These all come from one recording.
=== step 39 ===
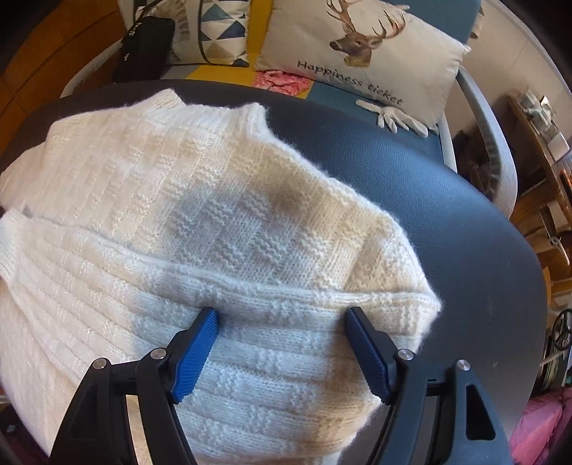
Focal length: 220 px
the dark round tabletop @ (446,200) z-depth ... 160 millimetres
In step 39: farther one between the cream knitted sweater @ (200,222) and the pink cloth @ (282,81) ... the pink cloth
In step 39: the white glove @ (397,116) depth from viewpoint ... 419 millimetres
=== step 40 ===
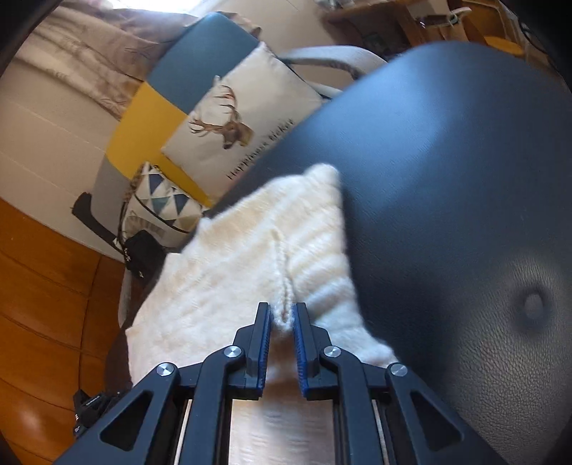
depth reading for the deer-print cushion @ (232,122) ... 564 millimetres
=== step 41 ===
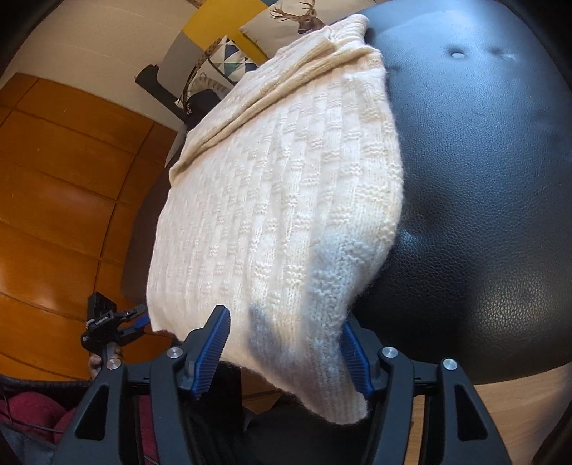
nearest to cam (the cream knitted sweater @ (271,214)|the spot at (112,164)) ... the cream knitted sweater @ (271,214)
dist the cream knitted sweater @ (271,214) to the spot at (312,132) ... 79 millimetres
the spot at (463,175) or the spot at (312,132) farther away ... the spot at (312,132)
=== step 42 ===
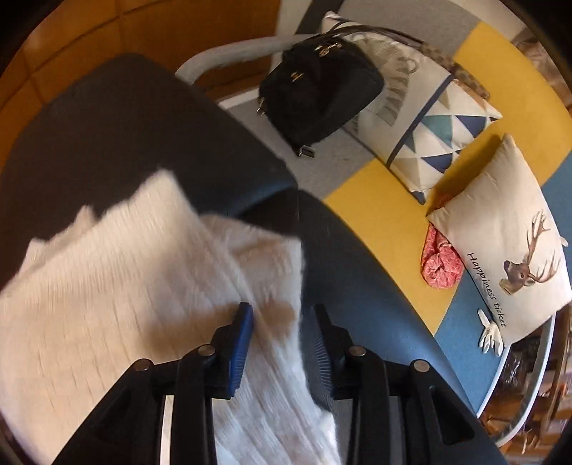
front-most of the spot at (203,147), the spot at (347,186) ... the spot at (203,147)
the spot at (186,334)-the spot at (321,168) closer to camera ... the spot at (186,334)
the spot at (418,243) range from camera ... 438 millimetres
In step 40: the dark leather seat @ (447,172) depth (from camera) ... 110 millimetres
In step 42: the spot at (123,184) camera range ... 184 millimetres
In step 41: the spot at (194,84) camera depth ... 770 millimetres
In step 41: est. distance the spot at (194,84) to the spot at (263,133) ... 943 millimetres
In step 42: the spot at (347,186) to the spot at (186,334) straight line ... 448 millimetres
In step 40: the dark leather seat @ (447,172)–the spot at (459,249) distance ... 56 millimetres
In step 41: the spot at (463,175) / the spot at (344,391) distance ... 131 millimetres
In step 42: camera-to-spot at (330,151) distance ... 488 millimetres
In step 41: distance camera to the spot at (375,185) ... 114 millimetres
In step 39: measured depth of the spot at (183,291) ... 118 millimetres
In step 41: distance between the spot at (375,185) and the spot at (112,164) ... 1624 millimetres
